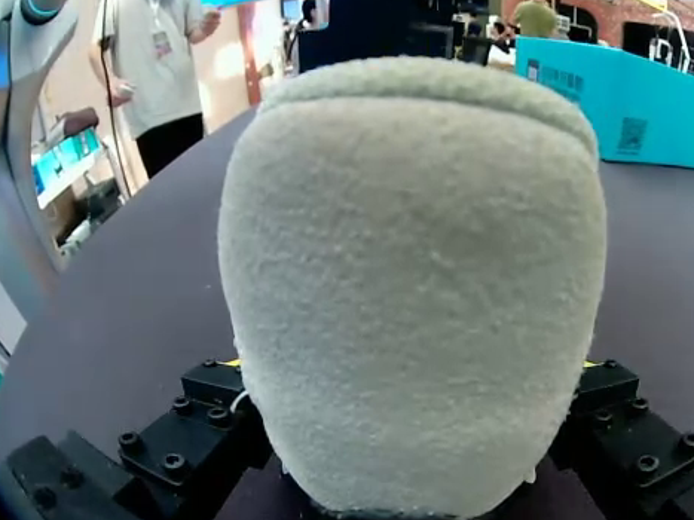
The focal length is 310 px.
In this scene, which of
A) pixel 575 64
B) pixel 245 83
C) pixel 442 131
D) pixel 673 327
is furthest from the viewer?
pixel 245 83

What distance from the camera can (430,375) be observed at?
0.148 ft

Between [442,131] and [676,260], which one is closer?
[442,131]

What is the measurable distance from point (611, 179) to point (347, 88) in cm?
33.8

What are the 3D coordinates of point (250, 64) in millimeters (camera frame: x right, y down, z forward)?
(-1573, -2773, 3817)

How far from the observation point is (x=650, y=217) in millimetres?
174

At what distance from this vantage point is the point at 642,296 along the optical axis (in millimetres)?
125

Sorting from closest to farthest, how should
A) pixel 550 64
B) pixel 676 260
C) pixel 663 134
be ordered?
pixel 676 260, pixel 663 134, pixel 550 64

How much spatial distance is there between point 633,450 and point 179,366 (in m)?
0.20

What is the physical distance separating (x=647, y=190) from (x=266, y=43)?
192.86 inches

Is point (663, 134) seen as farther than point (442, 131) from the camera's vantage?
Yes

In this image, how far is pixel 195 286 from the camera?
206mm

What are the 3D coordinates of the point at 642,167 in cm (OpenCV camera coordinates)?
(35.9, -11.0, 24.3)

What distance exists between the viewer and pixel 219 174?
0.37m

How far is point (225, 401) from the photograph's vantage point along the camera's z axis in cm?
7.4

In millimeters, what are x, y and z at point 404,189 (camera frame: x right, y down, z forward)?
(8, -9, 40)

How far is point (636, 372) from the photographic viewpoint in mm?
96

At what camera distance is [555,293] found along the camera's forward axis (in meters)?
0.04

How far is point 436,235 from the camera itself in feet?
0.13

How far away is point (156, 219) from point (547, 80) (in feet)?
1.92

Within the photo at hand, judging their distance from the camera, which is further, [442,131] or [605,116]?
[605,116]

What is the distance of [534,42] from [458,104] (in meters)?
0.57

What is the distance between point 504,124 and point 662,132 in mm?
422
